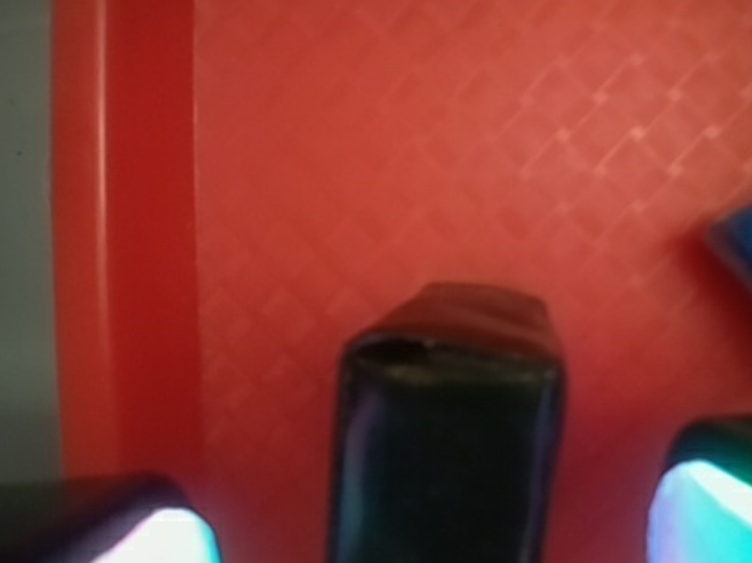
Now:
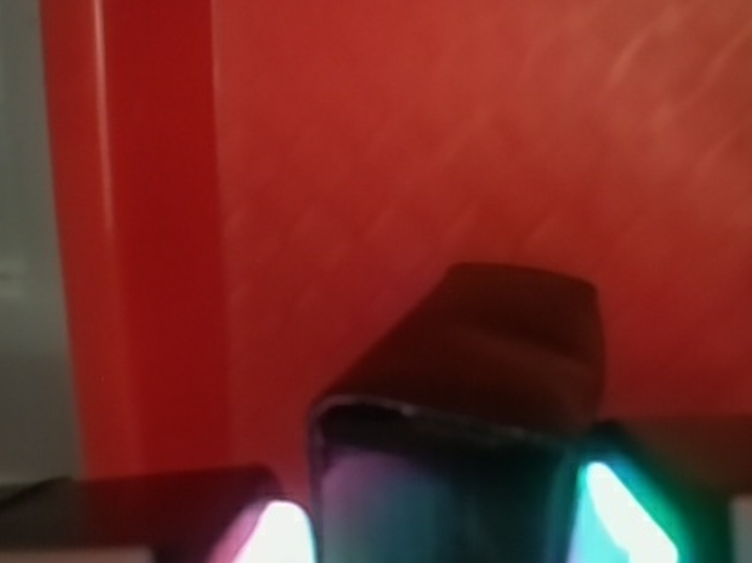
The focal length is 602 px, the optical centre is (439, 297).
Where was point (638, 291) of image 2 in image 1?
[567, 283]
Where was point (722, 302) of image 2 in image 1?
[639, 288]
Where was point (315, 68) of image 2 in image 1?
[281, 106]
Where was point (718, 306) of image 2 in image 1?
[636, 291]
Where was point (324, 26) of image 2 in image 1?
[289, 72]
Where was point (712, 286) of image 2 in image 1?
[630, 274]
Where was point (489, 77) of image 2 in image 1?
[430, 108]
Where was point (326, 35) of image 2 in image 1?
[291, 79]
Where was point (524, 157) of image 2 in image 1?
[462, 173]
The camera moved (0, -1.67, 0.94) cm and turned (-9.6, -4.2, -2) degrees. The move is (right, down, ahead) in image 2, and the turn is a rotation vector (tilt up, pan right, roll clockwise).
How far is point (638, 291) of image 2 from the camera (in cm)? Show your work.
Same point in image 1: (567, 283)
Lens distortion: small
With the camera's turn undone = (567, 283) rotated by (9.6, 4.2, 2) degrees = (619, 185)
Shift in y = 185 - 291 = -106 px
Pixels from centre = 185 - 297 = -112 px
Depth = (focal length * move down - pixels from centre * move ahead) / shift = (602 * (-1.67) - (-112) * 0.94) / (-106) = (-1005.34 - (-105.28)) / (-106) = -900.06 / (-106) = 8.5 cm
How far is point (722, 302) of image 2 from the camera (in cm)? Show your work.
Same point in image 1: (639, 288)
Lens distortion: small
With the camera's turn undone = (639, 288) rotated by (9.6, 4.2, 2) degrees = (695, 192)
Shift in y = 192 - 302 = -110 px
Pixels from centre = 192 - 297 = -105 px
Depth = (focal length * move down - pixels from centre * move ahead) / shift = (602 * (-1.67) - (-105) * 0.94) / (-110) = (-1005.34 - (-98.7)) / (-110) = -906.64 / (-110) = 8.2 cm
